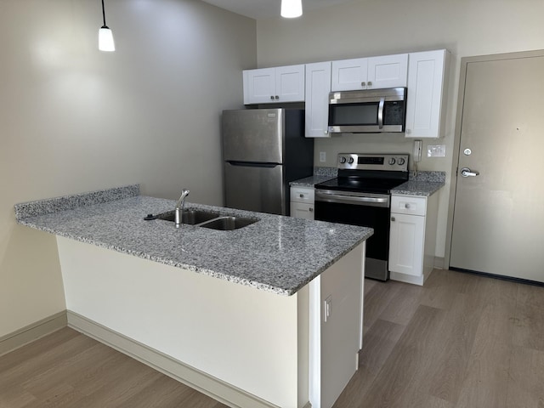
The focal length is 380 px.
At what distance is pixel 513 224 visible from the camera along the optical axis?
11.4 ft

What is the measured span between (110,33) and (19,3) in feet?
1.79

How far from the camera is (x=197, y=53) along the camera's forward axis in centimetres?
371

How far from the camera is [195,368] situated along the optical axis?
7.09ft

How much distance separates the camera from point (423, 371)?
229 centimetres

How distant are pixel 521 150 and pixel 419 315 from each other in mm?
1730

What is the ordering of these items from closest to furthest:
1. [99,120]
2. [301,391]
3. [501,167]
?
1. [301,391]
2. [99,120]
3. [501,167]

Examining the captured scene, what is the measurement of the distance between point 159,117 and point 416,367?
277cm

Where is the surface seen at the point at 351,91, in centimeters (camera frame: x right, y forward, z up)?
(75, 362, 106)

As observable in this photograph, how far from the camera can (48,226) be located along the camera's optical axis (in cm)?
232

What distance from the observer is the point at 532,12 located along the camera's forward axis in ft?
10.2

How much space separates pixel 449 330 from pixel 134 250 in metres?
2.22

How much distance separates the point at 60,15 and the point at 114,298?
1919mm

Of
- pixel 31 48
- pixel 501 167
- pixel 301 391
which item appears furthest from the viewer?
pixel 501 167

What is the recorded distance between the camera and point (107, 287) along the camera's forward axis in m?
2.53

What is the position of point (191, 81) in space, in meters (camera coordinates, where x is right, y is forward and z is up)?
(-0.77, 3.68, 1.17)

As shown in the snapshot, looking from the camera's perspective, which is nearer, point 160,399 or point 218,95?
point 160,399

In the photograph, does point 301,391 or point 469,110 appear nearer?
point 301,391

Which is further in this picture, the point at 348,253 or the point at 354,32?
the point at 354,32

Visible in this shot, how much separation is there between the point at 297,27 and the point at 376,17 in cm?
89

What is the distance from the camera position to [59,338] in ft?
8.92

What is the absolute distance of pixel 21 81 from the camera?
242 centimetres

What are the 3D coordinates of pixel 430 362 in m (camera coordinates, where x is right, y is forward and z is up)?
(0.98, 2.38, -0.98)
